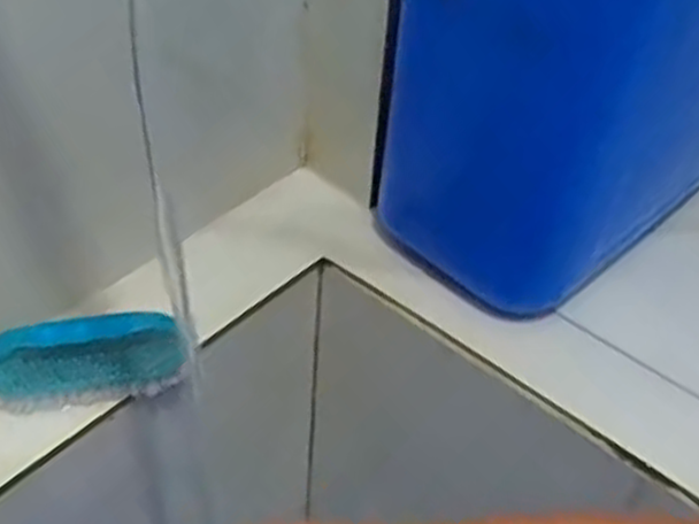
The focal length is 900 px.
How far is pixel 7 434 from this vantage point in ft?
1.83

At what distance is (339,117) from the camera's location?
27.38 inches

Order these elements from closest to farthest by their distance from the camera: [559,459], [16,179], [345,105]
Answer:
[16,179], [559,459], [345,105]

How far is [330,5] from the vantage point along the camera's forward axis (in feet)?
2.10

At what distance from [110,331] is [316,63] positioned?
25.3cm

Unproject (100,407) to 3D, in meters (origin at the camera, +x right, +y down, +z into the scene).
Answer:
(-0.156, 0.091, 0.572)

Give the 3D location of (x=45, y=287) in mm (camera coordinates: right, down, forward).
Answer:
(-190, 16, 573)

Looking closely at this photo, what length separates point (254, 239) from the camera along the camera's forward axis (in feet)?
2.29

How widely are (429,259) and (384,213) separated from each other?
0.158ft

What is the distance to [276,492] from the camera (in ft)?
2.82

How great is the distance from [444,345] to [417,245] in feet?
0.25

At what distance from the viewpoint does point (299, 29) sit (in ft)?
2.17

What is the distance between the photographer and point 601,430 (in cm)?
58.1

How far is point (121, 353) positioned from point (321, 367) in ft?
0.73

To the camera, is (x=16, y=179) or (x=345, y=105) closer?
(x=16, y=179)

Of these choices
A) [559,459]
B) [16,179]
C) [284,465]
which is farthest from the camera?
[284,465]

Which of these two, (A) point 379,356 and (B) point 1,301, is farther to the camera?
(A) point 379,356

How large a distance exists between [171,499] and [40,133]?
282mm

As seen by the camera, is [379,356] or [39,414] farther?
[379,356]

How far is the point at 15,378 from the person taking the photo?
22.03 inches

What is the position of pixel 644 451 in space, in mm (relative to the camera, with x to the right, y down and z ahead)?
(191, 123, 574)

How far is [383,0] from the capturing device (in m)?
0.61

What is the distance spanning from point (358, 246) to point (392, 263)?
30 mm
